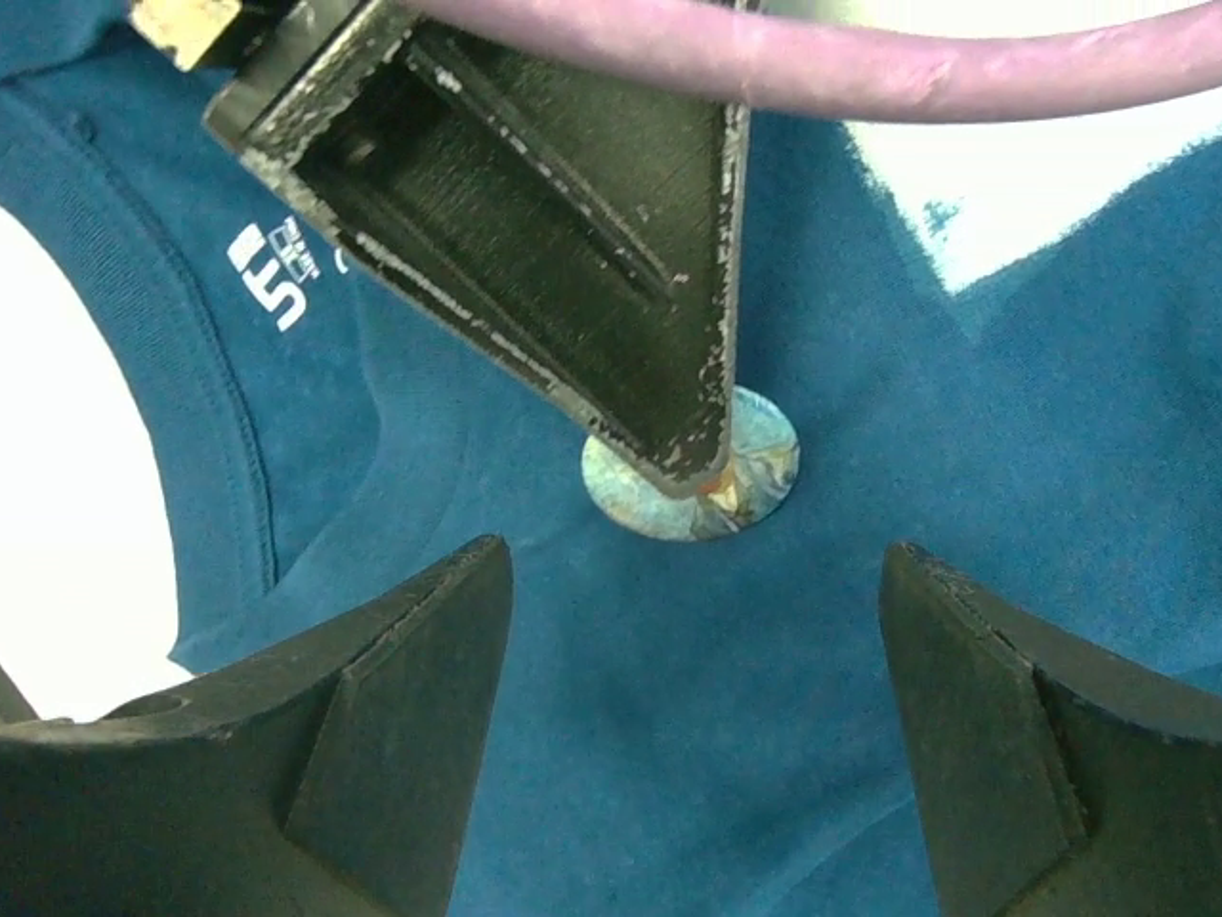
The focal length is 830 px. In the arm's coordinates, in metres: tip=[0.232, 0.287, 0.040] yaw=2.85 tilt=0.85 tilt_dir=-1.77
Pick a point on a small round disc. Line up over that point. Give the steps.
Small round disc: at (741, 497)
Spot straight below the gripper: (707, 540)
Gap right in the picture ≈ 0.008 m
Gap up in the picture ≈ 0.010 m
Picture right, in the arm's axes = (cos(yaw), sin(yaw)) = (cos(2.85), sin(2.85)) = (-0.958, 0.287)
Picture up, in the arm's axes = (-sin(yaw), cos(yaw)) = (-0.287, -0.958)
Move = gap right × picture right + gap up × picture up = 0.008 × (-0.958, 0.287) + 0.010 × (-0.287, -0.958) = (-0.011, -0.007) m
Goal = tip + move = (0.232, 0.287) + (-0.011, -0.007) = (0.221, 0.280) m
Distance to move = √((-0.011)² + (-0.007)²) = 0.013 m
Lined up before the move (within 0.02 m)? 0.013 < 0.02, so yes
